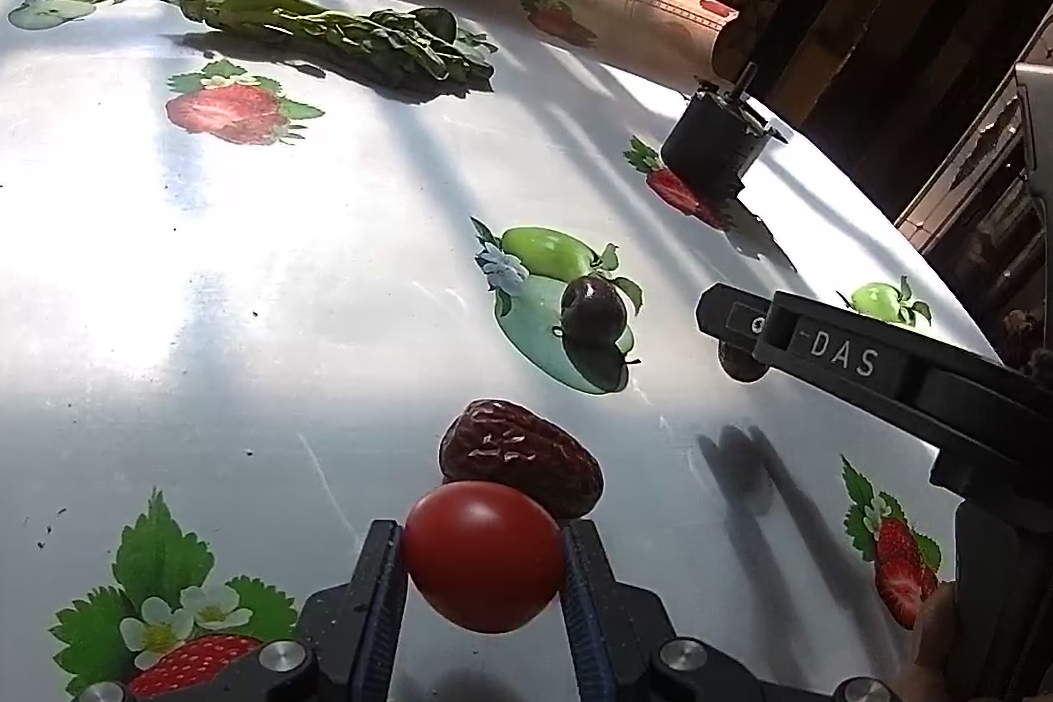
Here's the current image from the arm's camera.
is the red cherry tomato thinner than 50mm across
yes
Which sits closer to the camera, the wrinkled red date or the red cherry tomato, in this frame?
the red cherry tomato
